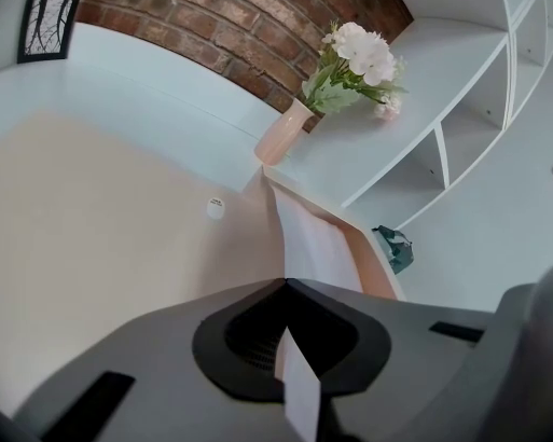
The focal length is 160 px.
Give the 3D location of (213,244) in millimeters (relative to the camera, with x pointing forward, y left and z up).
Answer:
(147, 57, -22)

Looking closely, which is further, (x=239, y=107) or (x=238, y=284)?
(x=239, y=107)

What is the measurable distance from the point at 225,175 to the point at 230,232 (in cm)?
9.2

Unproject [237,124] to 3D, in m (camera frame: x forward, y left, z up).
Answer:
(0.312, 0.088, 0.208)

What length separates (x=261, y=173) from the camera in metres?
0.171

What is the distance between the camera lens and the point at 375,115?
0.690ft

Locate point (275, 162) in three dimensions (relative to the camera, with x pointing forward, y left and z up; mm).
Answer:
(303, 3, 114)

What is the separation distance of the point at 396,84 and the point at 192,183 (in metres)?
0.295

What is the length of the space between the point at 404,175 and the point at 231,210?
476 millimetres

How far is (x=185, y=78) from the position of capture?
0.217 m

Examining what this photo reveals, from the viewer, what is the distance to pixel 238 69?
27.2cm

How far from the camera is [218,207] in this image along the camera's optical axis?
17.2 cm

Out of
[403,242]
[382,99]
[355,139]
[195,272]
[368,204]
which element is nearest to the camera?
[195,272]

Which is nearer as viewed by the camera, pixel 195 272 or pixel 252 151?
pixel 195 272

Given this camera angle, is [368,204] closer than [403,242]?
No

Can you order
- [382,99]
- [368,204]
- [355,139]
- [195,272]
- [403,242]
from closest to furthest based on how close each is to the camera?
[195,272], [382,99], [355,139], [403,242], [368,204]

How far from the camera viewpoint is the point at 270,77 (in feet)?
0.974

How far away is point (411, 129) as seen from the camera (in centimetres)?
16.2

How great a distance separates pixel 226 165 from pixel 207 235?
0.411 feet

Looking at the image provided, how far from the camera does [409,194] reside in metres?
0.362

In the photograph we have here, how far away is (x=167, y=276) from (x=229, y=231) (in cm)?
7.1

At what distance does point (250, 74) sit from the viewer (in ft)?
0.941

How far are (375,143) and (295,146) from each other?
0.217 m
